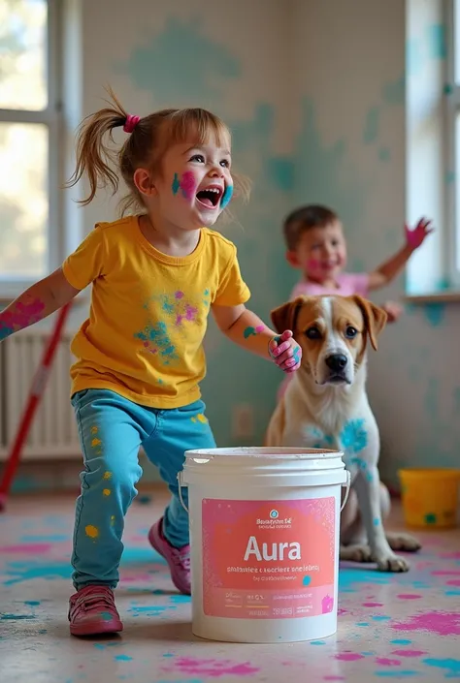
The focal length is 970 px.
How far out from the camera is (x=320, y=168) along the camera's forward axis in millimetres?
4074

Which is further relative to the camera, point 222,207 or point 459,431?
point 459,431

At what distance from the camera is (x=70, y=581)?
7.10ft

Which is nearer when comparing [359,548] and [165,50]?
[359,548]

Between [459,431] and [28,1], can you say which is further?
[28,1]

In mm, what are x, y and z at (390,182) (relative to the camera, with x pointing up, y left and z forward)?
(603, -609, 3658)

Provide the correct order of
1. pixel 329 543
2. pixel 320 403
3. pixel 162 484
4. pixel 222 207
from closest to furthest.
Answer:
pixel 329 543 < pixel 222 207 < pixel 320 403 < pixel 162 484

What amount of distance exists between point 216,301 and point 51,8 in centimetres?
250

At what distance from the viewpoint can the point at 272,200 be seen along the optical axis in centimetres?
420

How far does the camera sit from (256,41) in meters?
4.17

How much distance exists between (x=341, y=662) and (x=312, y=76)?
10.1 feet

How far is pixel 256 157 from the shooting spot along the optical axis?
416 centimetres

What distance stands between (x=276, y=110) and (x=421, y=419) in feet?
5.08

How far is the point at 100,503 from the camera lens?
5.66 feet

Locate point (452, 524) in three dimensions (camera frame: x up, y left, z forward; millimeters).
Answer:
(-566, -688, 2980)

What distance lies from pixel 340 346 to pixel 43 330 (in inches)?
72.9

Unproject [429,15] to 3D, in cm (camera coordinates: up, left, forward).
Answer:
(120, -73, 355)

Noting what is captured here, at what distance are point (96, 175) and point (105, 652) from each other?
93 cm

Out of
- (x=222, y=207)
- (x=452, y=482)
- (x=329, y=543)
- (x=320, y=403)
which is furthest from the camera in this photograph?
(x=452, y=482)

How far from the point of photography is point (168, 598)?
2.01 metres

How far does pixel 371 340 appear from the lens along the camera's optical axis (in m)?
2.35

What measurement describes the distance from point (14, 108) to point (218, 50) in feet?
2.94

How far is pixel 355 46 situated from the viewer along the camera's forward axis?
3854 millimetres
